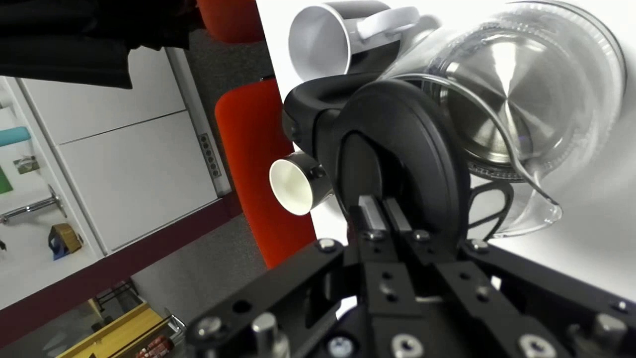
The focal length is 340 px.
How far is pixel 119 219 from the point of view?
1.81 meters

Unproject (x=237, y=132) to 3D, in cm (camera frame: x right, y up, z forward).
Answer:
(-14.9, 9.2, 67.3)

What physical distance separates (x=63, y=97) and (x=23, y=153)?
1.865 ft

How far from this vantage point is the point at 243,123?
0.67 m

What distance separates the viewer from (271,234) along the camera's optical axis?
2.479 feet

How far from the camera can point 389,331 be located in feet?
0.25

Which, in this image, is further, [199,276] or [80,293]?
[199,276]

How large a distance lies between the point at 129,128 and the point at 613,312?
2.06 meters

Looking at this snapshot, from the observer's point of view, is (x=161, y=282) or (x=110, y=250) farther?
(x=161, y=282)

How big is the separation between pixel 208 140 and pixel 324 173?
6.075 feet

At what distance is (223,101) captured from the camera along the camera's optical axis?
662 mm

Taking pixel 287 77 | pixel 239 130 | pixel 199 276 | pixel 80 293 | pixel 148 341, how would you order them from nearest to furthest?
1. pixel 287 77
2. pixel 239 130
3. pixel 80 293
4. pixel 199 276
5. pixel 148 341

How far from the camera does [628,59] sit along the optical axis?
271 millimetres

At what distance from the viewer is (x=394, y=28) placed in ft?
1.05

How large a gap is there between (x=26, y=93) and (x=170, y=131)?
2.156 ft

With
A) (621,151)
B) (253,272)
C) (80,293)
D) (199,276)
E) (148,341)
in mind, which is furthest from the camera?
(148,341)

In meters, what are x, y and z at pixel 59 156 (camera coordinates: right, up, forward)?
(-1.206, 0.105, 1.619)

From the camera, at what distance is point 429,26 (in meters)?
0.36

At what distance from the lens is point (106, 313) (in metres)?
5.43

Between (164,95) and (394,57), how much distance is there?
1.85 m

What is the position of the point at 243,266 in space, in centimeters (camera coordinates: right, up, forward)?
(-53.6, -67.6, 262.0)

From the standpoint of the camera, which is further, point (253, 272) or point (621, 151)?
point (253, 272)

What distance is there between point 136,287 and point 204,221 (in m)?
4.73
